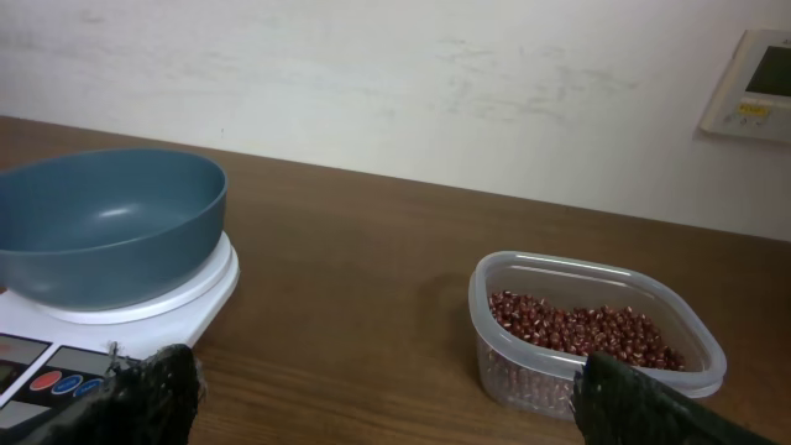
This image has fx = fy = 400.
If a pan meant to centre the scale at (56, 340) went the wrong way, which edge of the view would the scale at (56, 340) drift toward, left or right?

left

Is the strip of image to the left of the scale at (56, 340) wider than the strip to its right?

no

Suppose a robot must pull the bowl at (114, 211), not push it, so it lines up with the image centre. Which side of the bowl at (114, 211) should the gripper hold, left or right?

right

